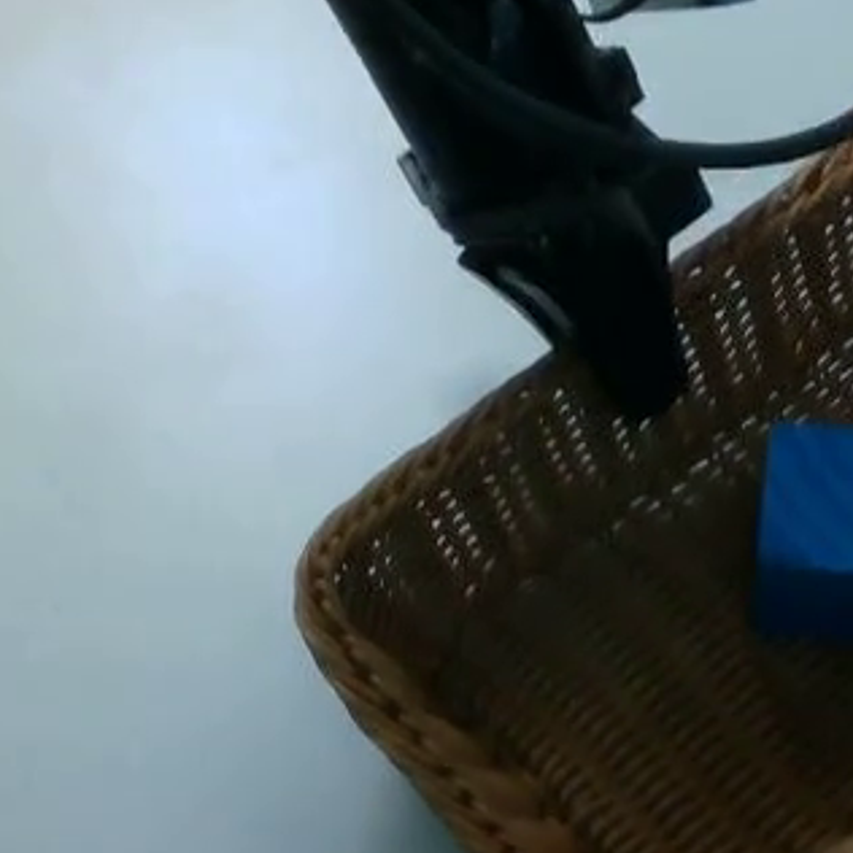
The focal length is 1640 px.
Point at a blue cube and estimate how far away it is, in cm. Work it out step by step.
Pixel: (843, 527)
Opposite edges: (831, 640), (850, 428)
Size in pixels = sqrt((850 - 831)^2 + (640 - 428)^2) = 213 px
Real size ≈ 7.1 cm
Depth = focal length * real size / size in pixels = 1640 * 7.1 / 213 = 54.7 cm
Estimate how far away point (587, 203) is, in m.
0.446
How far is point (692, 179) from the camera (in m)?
0.454
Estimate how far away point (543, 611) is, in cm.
54.9
